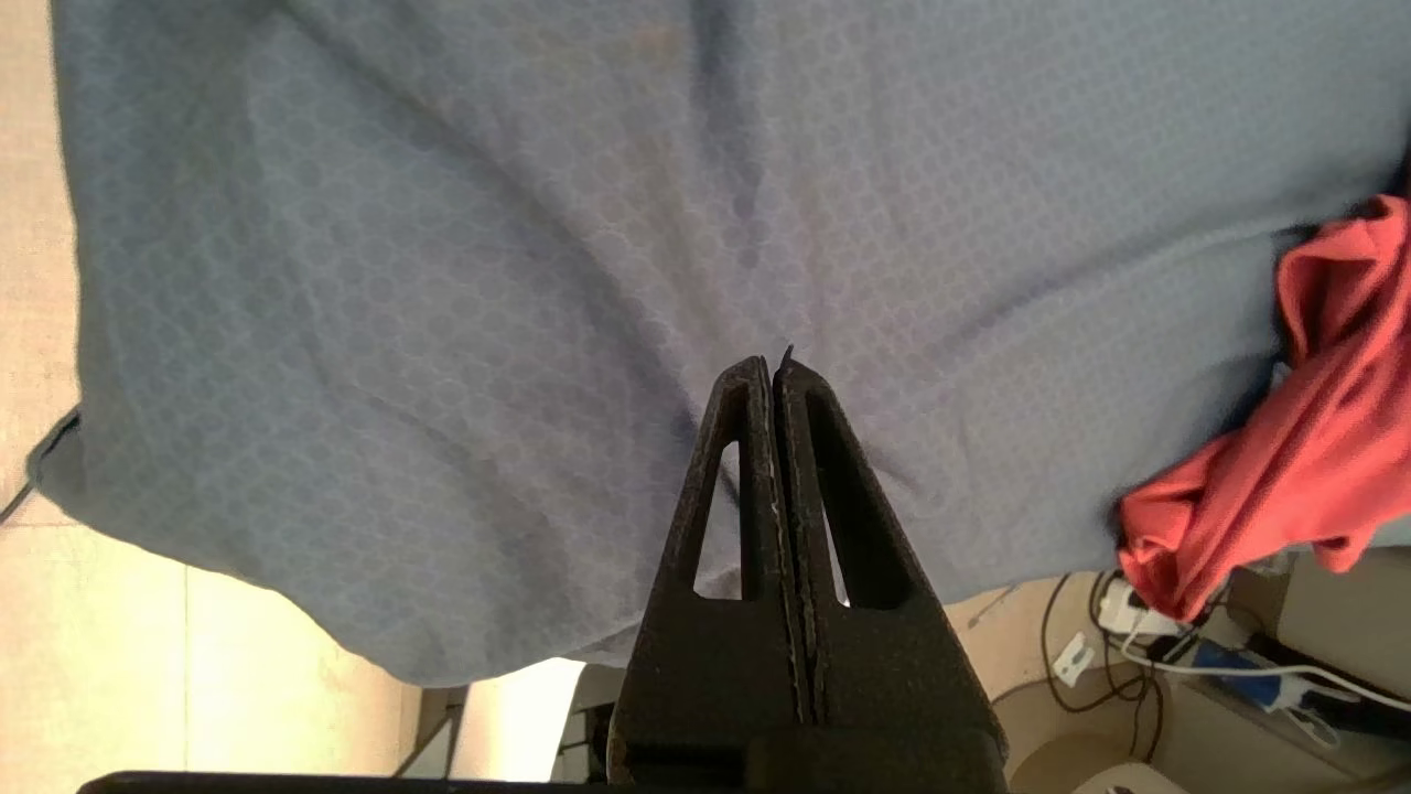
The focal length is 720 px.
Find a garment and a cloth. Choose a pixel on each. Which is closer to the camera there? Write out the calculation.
Garment: pixel (1301, 481), depth ≈ 32.9 cm
Cloth: pixel (458, 216), depth ≈ 17.1 cm
Depths: 17.1 < 32.9
Closer: cloth
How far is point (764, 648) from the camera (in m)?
0.08
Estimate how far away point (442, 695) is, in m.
0.61
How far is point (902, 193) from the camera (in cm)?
22.0
